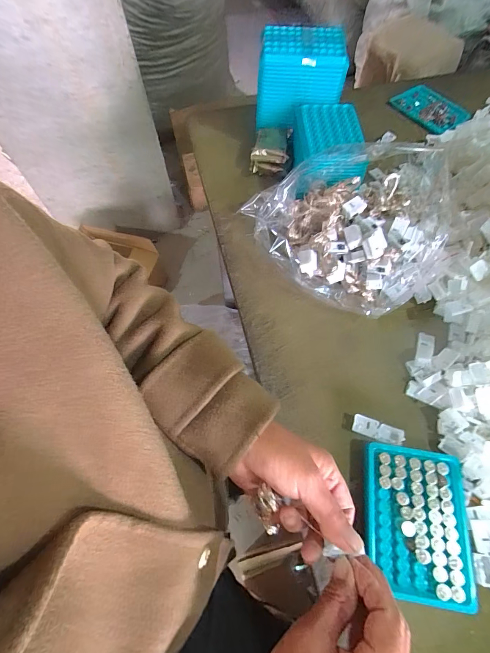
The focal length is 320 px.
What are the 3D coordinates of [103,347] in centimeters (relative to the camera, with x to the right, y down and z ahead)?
(-8.2, 1.2, 18.2)

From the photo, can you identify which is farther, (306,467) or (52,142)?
(52,142)

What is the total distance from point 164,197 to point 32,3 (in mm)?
580

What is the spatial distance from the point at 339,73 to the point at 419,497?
0.547 meters

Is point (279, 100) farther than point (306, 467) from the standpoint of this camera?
Yes

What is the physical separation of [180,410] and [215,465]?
5.3 centimetres

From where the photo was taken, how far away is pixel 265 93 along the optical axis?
0.471 m

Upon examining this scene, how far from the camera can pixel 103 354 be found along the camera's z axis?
0.595 ft

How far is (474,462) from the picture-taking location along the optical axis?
12.88 inches

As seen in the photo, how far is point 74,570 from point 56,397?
0.094 meters

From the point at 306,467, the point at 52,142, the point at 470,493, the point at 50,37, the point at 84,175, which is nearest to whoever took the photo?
the point at 306,467

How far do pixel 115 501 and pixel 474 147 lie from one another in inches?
23.95

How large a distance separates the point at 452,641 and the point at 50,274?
0.439 meters

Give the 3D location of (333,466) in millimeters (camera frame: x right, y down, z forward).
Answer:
(77, 122, 274)

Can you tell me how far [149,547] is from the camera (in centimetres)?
19.7

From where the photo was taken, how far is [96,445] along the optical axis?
0.185 meters

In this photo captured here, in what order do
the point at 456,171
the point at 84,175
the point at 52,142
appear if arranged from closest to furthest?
the point at 456,171 < the point at 52,142 < the point at 84,175

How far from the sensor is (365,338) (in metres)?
0.405

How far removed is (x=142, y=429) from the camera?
0.195m

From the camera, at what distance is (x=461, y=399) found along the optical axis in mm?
349

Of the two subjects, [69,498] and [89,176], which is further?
[89,176]

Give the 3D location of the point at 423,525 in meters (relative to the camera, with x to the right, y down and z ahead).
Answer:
(0.172, 0.192, 0.304)

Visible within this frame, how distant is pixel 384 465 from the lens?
0.326 meters
